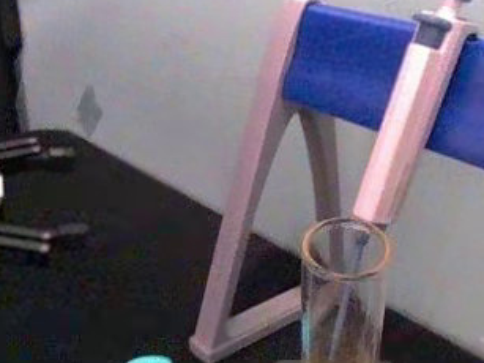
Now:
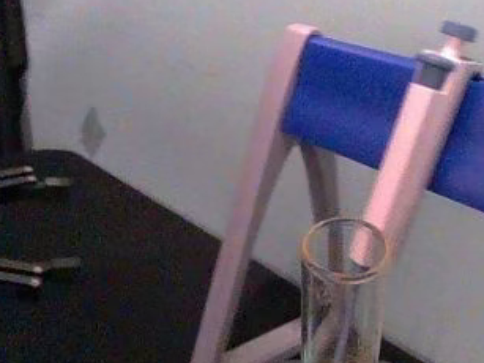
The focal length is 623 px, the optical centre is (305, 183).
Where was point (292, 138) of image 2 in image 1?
[292, 104]
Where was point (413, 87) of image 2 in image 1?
[412, 47]
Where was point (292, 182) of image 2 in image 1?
[292, 149]
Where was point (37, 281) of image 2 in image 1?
[45, 247]
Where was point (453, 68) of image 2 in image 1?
[450, 28]
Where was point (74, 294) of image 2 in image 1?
[78, 266]
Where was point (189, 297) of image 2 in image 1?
[192, 267]
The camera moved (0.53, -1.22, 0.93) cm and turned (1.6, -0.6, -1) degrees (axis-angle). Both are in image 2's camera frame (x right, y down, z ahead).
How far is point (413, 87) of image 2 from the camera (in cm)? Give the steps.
Match in image 1: (412, 47)
Lens distortion: small
Without the rotation = (412, 47) rotated by (-1.6, 0.6, 1) degrees = (420, 67)
Shift in y = 67 - 87 = -20 px
Pixels from centre = 67 - 183 = -116 px
Depth = (focal length · move down - pixels from centre · move ahead) / shift = (623 · (-1.22) - (-116) · 0.93) / (-20) = (-760.06 - (-107.88)) / (-20) = -652.18 / (-20) = 32.6 cm
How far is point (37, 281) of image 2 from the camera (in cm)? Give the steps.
Match in image 1: (45, 247)
Lens distortion: small
Without the rotation = (45, 247) rotated by (-1.6, 0.6, 1) degrees = (51, 260)
Shift in y = 260 - 281 = -21 px
Pixels from centre = 260 - 183 = 77 px
Depth = (focal length · move down - pixels from centre · move ahead) / shift = (623 · (-1.22) - 77 · 0.93) / (-21) = (-760.06 - 71.61) / (-21) = -831.67 / (-21) = 39.6 cm
